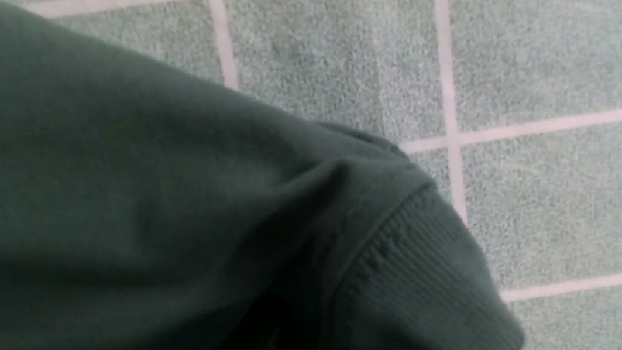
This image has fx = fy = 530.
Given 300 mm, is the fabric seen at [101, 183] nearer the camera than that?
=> yes
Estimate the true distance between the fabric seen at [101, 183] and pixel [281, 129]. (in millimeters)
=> 37 mm
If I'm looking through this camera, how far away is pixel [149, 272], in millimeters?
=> 108 mm
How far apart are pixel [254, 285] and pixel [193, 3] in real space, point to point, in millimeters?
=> 61 mm
